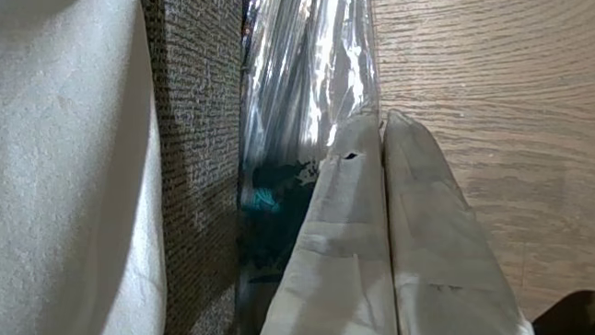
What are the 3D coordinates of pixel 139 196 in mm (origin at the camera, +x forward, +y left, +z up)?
(210, 55, -10)

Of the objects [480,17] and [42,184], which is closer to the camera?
[42,184]

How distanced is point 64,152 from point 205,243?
183 mm

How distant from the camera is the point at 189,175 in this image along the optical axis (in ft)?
0.957

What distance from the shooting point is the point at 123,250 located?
0.200 metres

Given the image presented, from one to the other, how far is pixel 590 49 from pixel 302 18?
263 mm

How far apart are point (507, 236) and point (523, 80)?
14.5 centimetres

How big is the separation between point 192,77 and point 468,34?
32.8 cm

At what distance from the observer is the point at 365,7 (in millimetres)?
510

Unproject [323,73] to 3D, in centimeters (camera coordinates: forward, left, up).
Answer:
(48.6, -2.1, 7.7)

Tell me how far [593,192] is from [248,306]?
33.1 cm

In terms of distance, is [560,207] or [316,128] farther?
[560,207]

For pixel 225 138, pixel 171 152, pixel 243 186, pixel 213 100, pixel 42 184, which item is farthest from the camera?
pixel 243 186

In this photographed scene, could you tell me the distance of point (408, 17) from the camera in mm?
534

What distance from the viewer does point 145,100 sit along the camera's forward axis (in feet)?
0.712

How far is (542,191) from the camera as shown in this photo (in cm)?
54.5

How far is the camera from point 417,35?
0.535 metres

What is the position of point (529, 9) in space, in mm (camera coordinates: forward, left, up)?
(526, -207, 142)

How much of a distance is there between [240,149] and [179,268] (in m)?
0.211

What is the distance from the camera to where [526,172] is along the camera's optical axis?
21.41 inches

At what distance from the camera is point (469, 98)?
539 millimetres

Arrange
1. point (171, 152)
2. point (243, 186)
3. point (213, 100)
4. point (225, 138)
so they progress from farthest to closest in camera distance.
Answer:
point (243, 186)
point (225, 138)
point (213, 100)
point (171, 152)
